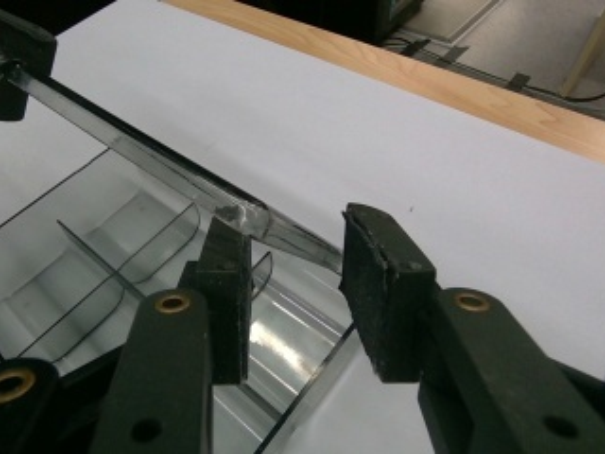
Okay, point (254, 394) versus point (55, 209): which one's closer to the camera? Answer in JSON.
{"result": "point (254, 394)"}

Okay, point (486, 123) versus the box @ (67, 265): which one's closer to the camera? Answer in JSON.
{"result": "box @ (67, 265)"}

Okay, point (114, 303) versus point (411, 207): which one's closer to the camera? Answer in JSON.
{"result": "point (114, 303)"}

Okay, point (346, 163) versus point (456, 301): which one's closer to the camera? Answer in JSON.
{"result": "point (456, 301)"}

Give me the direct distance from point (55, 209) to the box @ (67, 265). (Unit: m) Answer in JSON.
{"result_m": 0.038}

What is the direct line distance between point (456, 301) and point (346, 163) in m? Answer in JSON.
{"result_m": 0.227}

